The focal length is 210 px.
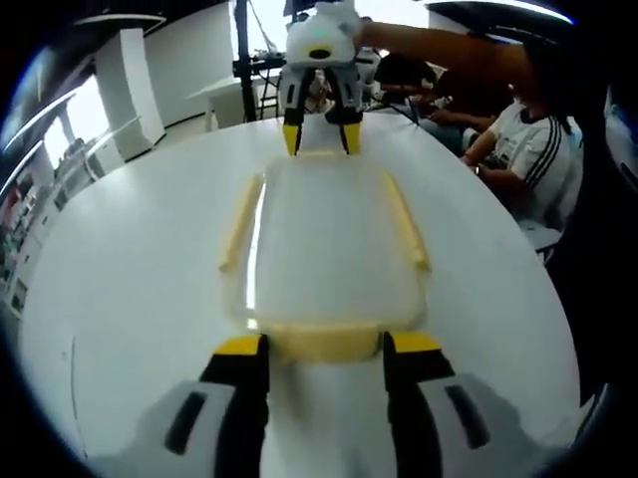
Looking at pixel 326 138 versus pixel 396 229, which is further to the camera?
pixel 326 138

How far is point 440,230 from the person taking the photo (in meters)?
0.18

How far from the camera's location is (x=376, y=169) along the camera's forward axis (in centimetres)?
24.0

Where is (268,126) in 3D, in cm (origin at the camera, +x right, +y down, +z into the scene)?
(-10.4, -21.6, 35.7)

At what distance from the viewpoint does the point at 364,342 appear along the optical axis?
109 mm

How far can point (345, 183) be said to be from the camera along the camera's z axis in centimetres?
22.1

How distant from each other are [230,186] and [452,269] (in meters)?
0.25

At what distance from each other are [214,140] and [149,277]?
299mm

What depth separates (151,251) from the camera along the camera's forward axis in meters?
0.17

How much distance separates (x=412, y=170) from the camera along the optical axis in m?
0.25

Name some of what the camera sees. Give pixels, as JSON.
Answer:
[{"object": "round white table", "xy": [130, 259]}]

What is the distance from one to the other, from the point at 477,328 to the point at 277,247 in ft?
0.57

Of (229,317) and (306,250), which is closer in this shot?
(229,317)

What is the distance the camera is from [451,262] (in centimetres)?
15.6

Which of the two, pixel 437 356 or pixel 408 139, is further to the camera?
pixel 408 139

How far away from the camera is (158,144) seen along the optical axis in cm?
265.7

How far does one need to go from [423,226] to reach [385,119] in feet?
1.04

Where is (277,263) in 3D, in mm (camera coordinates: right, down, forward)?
(-34, 19, 158)
